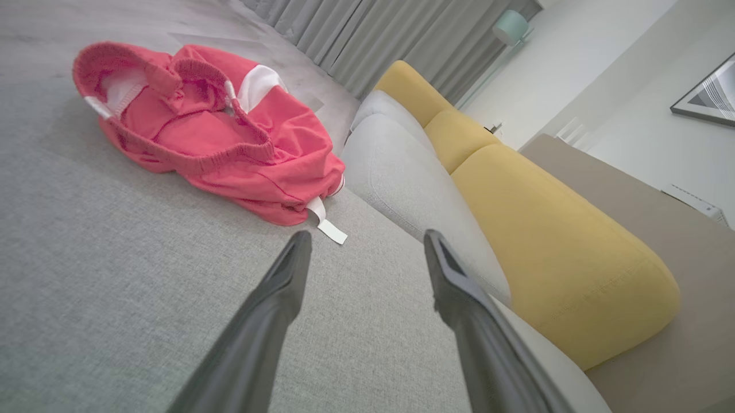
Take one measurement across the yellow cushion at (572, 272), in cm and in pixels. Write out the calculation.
Real size ≈ 113.2 cm
Opposite edges: (453, 172), (649, 337)
Apparent size = √((649 − 453)² + (337 − 172)²) = 256 px
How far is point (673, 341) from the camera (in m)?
0.725
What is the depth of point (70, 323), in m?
0.130
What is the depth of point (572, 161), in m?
1.425
